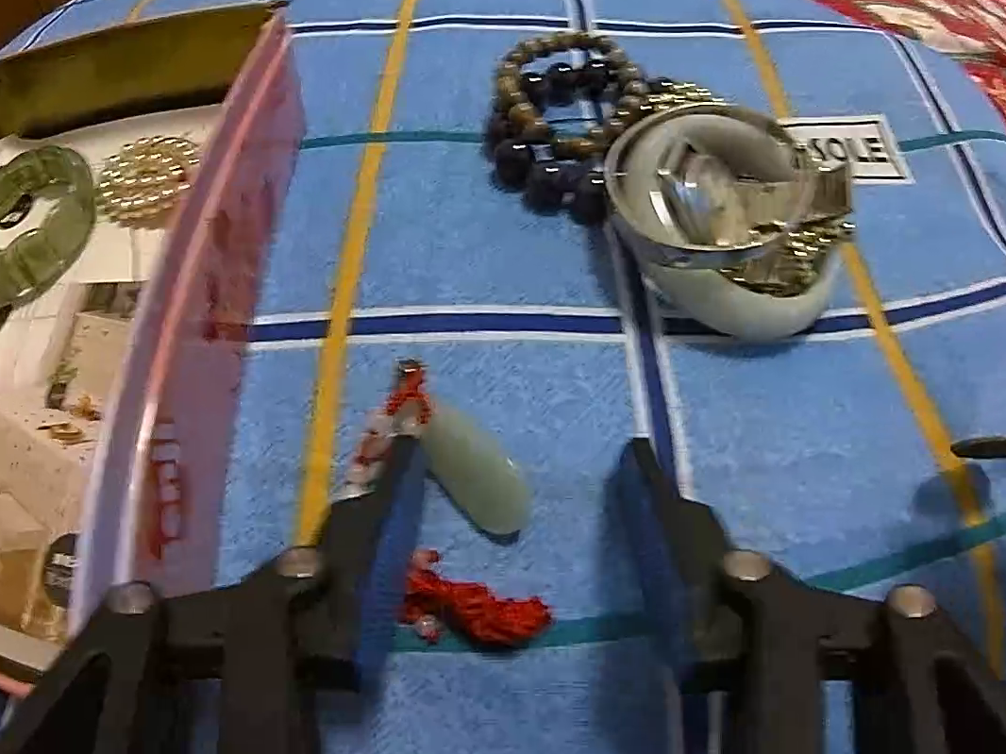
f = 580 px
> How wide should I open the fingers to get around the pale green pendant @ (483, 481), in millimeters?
Maybe 15 millimeters.
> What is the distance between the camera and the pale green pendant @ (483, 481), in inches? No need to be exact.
About 5 inches.
